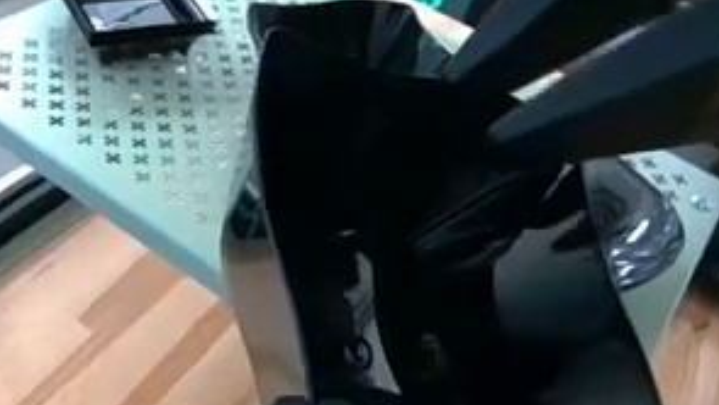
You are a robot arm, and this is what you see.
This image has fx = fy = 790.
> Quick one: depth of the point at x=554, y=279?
About 0.173 m
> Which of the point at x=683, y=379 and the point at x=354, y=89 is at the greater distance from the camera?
The point at x=683, y=379
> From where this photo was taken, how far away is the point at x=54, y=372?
About 0.407 m
